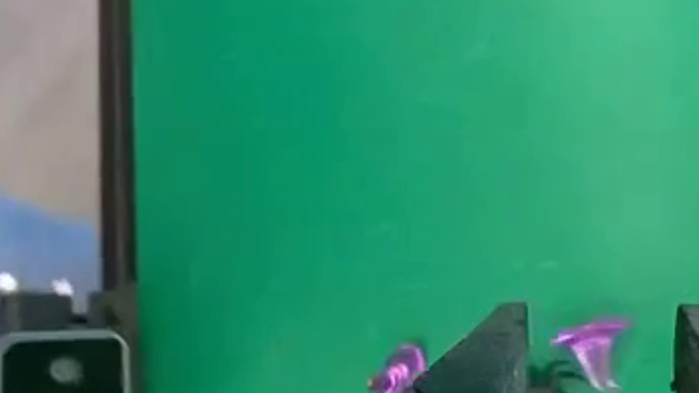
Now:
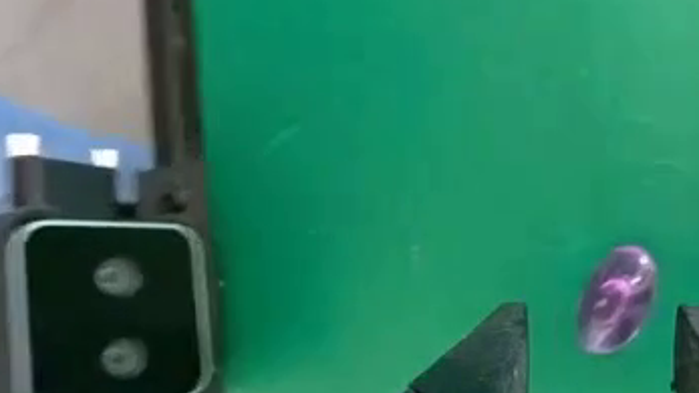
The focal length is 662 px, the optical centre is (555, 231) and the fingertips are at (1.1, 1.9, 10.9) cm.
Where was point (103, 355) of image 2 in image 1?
out of view
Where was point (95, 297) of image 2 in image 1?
[48, 385]
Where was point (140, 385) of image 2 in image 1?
out of view
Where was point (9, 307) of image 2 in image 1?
out of view
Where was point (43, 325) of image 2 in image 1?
out of view
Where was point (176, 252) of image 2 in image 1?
[110, 353]
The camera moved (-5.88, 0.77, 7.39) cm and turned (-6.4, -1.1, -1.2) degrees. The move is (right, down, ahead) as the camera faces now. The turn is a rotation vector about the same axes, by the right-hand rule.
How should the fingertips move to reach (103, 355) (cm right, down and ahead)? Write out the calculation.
In image 1: out of view, so can't triangulate
Depth: about 13.4 cm
Right of the camera: about -9.3 cm
Down from the camera: about 2.6 cm
From the fingertips = (right, down, depth) - fingertips = (-9.3, 2.6, 13.4) - (1.1, 1.9, 10.9) = (-10.4, 0.7, 2.5) cm
Would closing now pinch that exact spot? no
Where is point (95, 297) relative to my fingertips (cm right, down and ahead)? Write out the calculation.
In image 1: (48, 385)
Lens distortion: small, but there's too little parallax to triangulate reliably
Depth: about 13.4 cm
Right of the camera = (x - centre x) * depth / focal length = (95 - 555) * 13.4 / 662 = -9.3 cm
Down from the camera = (y - centre y) * depth / focal length = (297 - 231) * 13.4 / 662 = 1.3 cm
From the fingertips = (right, down, depth) - fingertips = (-9.3, 1.3, 13.4) - (1.1, 1.9, 10.9) = (-10.4, -0.6, 2.5) cm
Would closing now pinch that exact spot? no
